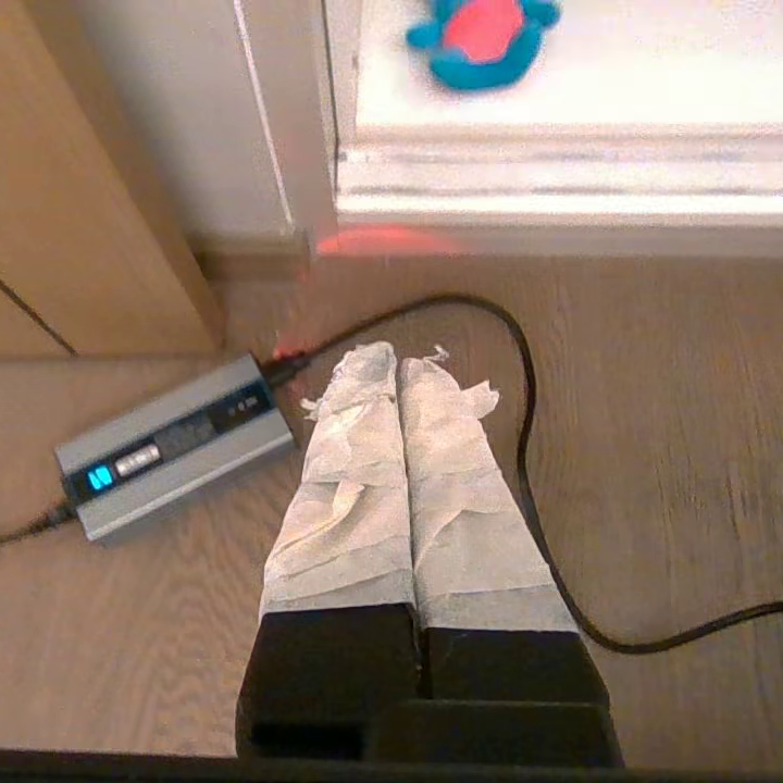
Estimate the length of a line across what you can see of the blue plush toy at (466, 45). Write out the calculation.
Physical size ≈ 13.1 cm
Edge pixels: (410, 45), (541, 45)
Size in pixels = 541 − 410 = 131 px
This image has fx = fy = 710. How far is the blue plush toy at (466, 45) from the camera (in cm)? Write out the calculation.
Distance = focal length × physical size ÷ size in pixels = 710 × 13.1 ÷ 131 = 71.0 cm
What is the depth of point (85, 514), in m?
0.646
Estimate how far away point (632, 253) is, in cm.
73.6
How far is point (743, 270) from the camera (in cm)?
72.4
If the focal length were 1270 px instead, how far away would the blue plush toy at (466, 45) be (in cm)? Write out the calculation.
Distance = focal length × physical size ÷ size in pixels = 1270 × 13.1 ÷ 131 = 127.0 cm
